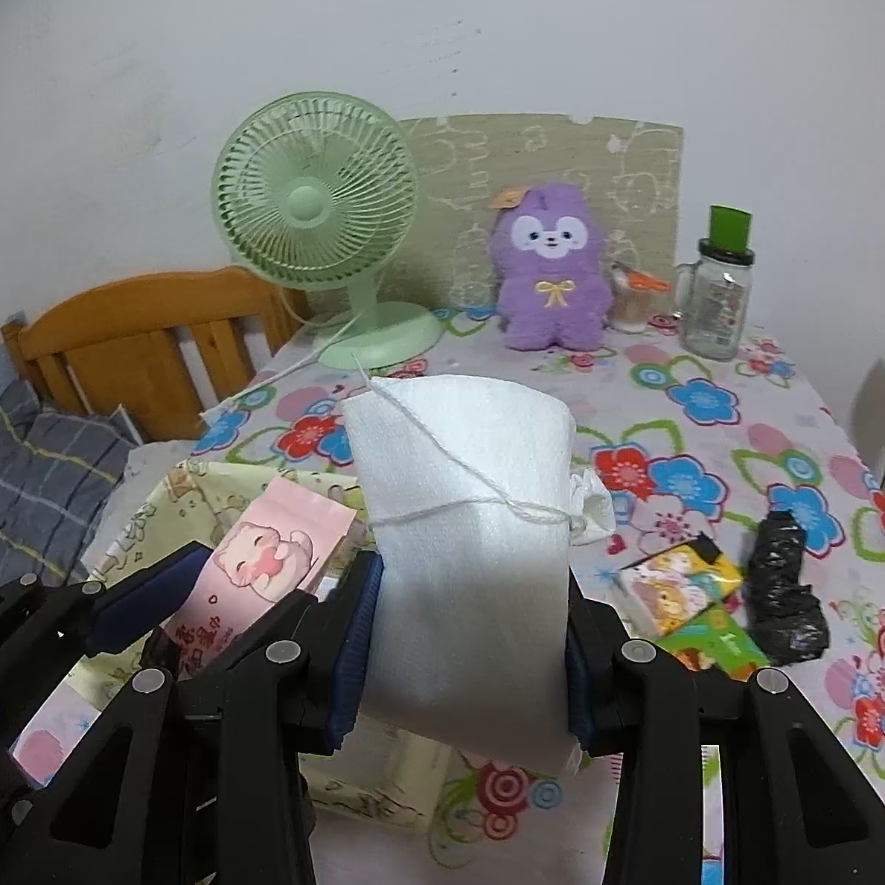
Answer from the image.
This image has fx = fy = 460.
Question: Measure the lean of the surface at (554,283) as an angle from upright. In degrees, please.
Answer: 31°

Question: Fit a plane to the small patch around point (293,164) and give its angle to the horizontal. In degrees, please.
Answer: 79°

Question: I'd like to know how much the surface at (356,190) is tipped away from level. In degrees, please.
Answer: 90°

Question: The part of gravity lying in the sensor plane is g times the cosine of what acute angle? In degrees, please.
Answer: 38°

